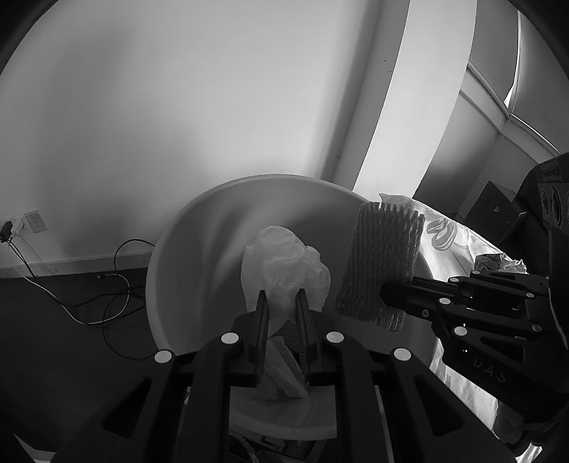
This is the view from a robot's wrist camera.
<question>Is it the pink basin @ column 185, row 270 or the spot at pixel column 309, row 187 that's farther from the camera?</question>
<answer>spot at pixel column 309, row 187</answer>
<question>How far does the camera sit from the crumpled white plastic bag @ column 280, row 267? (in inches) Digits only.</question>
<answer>4.6</answer>
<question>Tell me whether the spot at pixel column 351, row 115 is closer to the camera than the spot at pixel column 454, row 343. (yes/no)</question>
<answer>no</answer>
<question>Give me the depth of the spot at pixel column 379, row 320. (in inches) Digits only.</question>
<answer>5.6</answer>
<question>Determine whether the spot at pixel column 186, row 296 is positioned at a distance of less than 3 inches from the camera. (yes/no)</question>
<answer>no</answer>
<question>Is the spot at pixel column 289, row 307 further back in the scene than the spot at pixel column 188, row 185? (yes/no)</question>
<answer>no</answer>
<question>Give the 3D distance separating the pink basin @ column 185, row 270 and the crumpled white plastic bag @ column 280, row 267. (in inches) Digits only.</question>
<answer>3.7</answer>
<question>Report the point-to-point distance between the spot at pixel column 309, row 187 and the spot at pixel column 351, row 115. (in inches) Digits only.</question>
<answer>16.6</answer>
